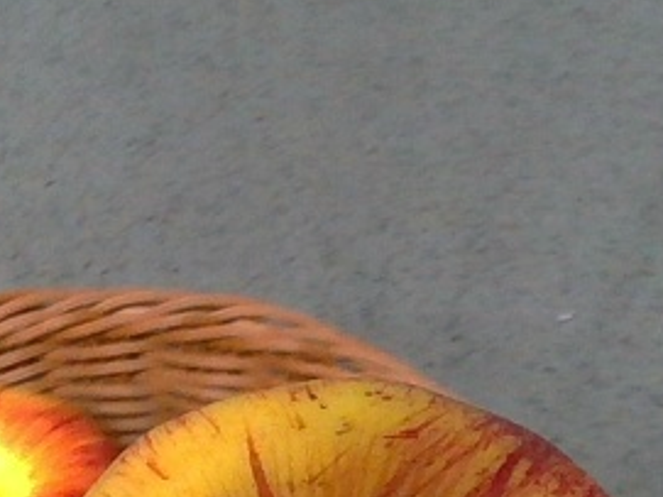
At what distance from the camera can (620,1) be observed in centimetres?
45.1

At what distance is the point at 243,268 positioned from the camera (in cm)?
33.9

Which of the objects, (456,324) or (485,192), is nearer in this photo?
(456,324)

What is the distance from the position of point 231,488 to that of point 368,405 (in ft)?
0.049

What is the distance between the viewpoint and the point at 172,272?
336mm

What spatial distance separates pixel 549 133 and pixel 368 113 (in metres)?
0.070

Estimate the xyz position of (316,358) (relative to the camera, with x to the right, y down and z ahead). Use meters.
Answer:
(-0.004, 0.027, 0.235)

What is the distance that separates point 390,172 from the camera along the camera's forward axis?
37.4cm

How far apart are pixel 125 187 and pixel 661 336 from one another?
194 millimetres

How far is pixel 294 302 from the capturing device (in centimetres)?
33.1

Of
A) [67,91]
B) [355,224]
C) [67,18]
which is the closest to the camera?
[355,224]

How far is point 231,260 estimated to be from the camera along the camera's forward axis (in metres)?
0.341

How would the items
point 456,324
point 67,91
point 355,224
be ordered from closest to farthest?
point 456,324 → point 355,224 → point 67,91

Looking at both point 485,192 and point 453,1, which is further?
point 453,1

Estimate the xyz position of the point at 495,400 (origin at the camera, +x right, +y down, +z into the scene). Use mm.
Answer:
(51, 48, 311)

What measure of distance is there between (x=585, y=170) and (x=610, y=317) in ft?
0.226

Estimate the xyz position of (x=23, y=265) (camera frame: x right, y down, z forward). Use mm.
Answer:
(-108, 6, 334)

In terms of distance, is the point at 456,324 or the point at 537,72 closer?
the point at 456,324

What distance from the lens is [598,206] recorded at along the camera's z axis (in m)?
0.369

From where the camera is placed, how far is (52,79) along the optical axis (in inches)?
15.72

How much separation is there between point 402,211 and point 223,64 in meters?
0.106

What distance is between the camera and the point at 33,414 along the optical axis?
0.681ft
